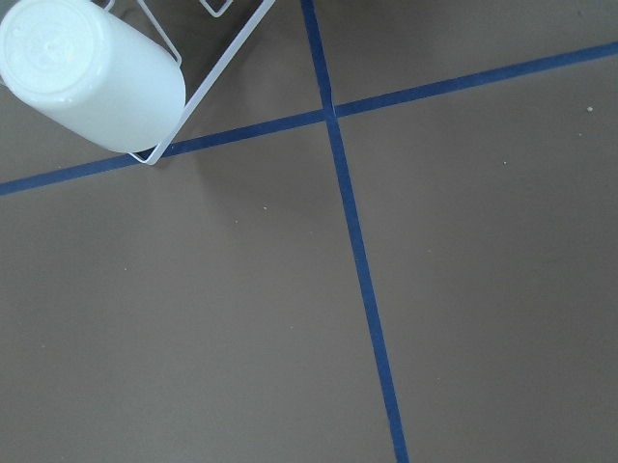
[request] Along the viewing direction, how far away is point (525,425), in cm? Number only.
[reply] 35.7
[request] Between point (48,435) and point (379,32), what's the distance, in cm? Number only.
[reply] 43.7
[request] Is point (167,353) more than 23 cm from where the picture was taken? True or false?
[reply] true
